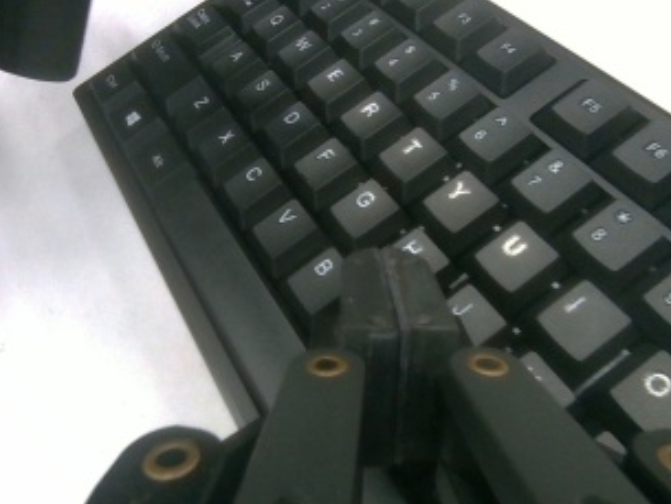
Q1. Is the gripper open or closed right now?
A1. The gripper is closed, with its two fingertips pressed together.

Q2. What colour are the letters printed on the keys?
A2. White

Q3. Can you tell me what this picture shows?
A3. A dark gripper is positioned over a computer keyboard resting on a pale surface.

Q4. If you measured straight from the surface at column 315, row 161 to the keyboard seen at column 557, row 212 with a ruler, what would you get? Use a full sentence.
A4. The distance separating the surface at column 315, row 161 and the keyboard seen at column 557, row 212 is roughly 63 mm.

Q5. Which one is closer up, the keyboard seen at column 557, row 212 or the surface at column 315, row 161? Use a full sentence.
A5. Checking the keyboard seen at column 557, row 212 against the surface at column 315, row 161, the one with less depth is the keyboard seen at column 557, row 212.

Q6. Could you work out the distance between the surface at column 430, row 203 and the surface at column 14, row 161? Use a full sentence.
A6. The distance from the surface at column 430, row 203 to the surface at column 14, row 161 is 171 mm.

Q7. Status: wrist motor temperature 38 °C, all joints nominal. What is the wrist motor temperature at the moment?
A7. 38 °C

Q8. I'd like to know the distance between the surface at column 258, row 214 and the surface at column 236, row 53. Use a full sentence.
A8. As the crow flies, the surface at column 258, row 214 to the surface at column 236, row 53 is 65 mm.

